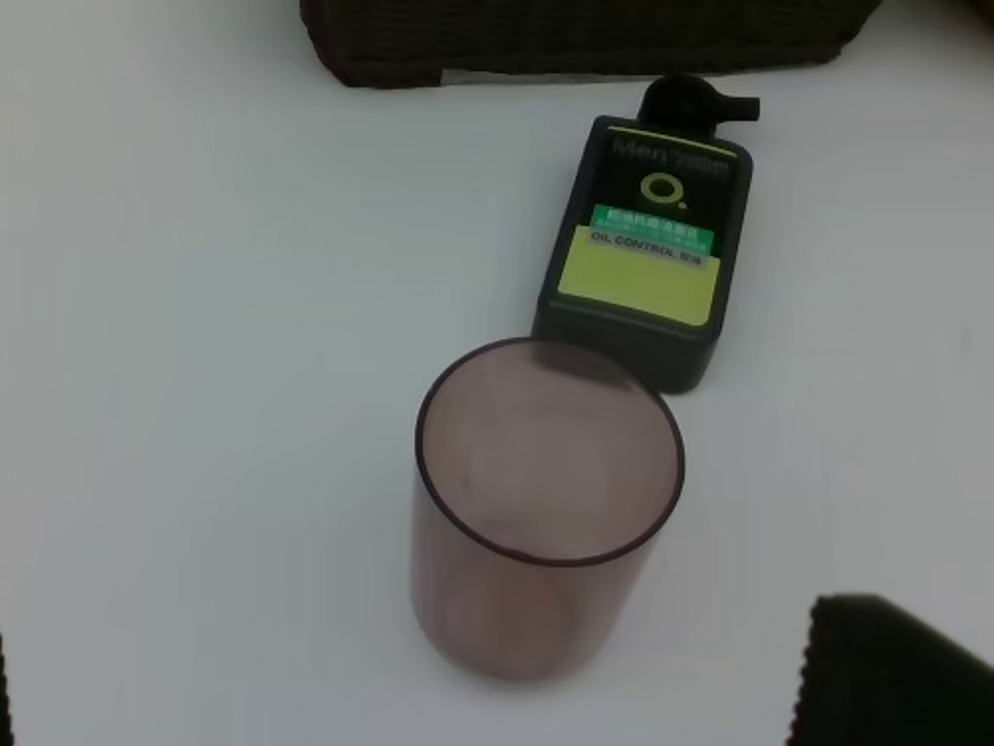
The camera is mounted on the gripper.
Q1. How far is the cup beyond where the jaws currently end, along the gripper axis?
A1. The cup is 0.217 metres ahead.

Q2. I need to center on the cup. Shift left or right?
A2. Right, no doubt.

